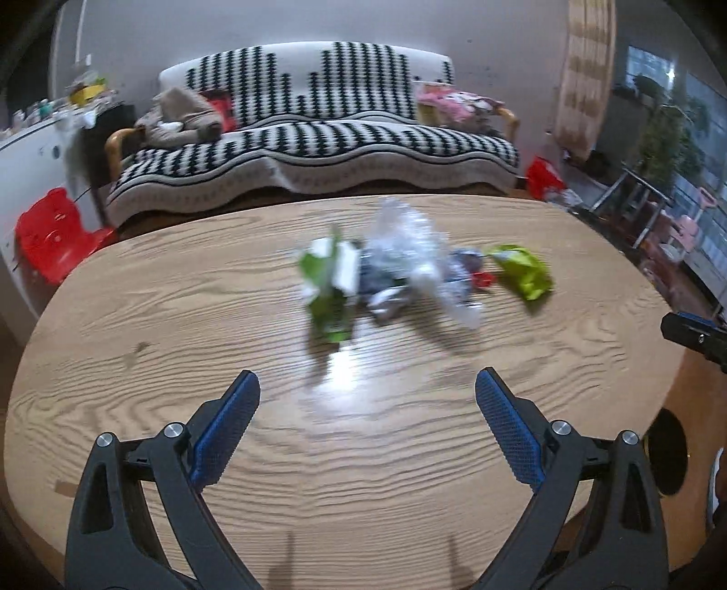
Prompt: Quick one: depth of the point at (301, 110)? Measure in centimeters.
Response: 107.6 cm

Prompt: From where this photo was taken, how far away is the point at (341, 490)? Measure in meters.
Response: 0.154 m

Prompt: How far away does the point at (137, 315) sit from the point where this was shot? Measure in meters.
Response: 0.253 m

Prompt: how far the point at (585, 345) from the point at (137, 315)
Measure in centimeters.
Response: 53.2 cm

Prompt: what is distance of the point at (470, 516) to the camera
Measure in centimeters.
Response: 13.6 cm

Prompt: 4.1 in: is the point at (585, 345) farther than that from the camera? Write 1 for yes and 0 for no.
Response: 1

